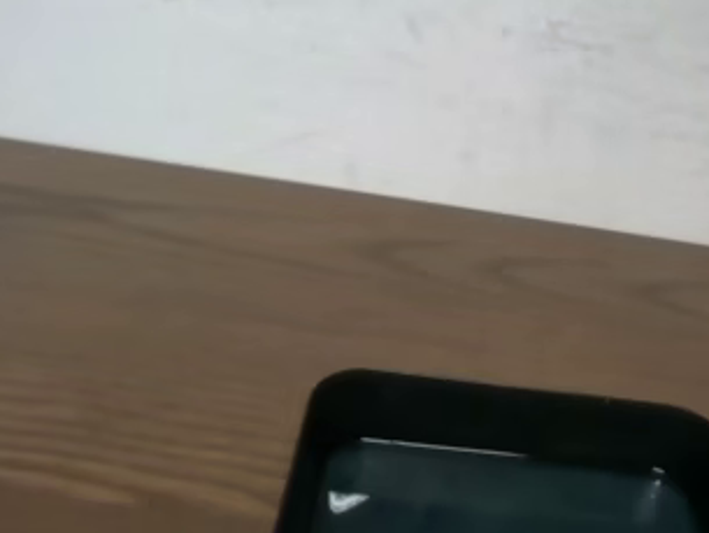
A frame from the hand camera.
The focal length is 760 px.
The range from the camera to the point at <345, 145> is 0.61 metres.
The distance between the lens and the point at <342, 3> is 0.57 metres.
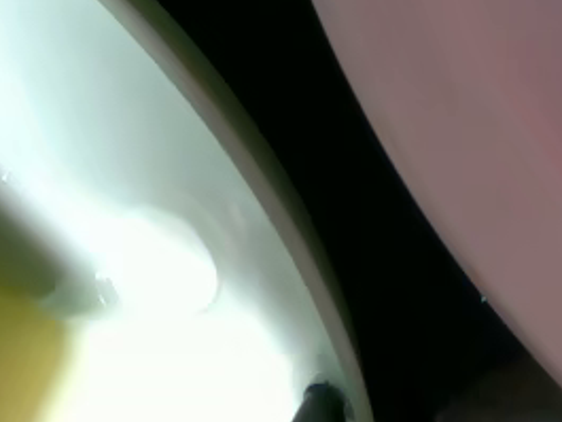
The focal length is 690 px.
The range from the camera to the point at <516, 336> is 0.09 metres.
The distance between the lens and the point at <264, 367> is 0.10 metres.
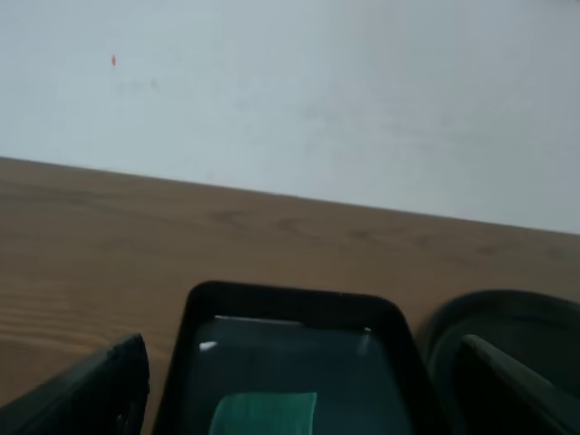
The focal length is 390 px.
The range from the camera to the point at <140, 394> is 0.09 metres.
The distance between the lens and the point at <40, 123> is 0.57 metres.
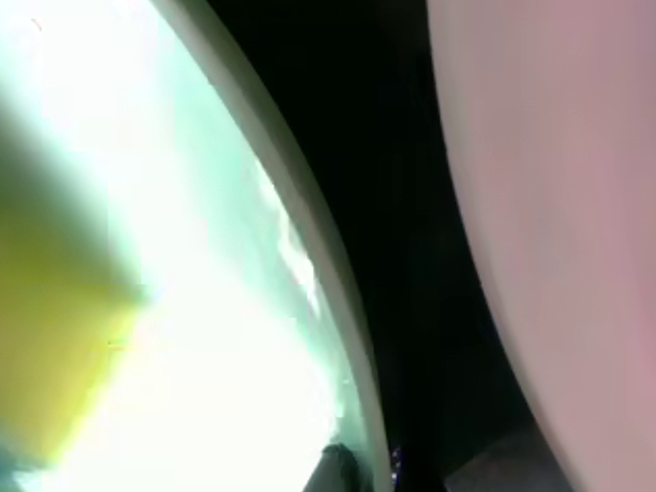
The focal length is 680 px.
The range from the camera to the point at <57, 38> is 0.08 metres.
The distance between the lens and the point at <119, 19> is 0.08 metres.
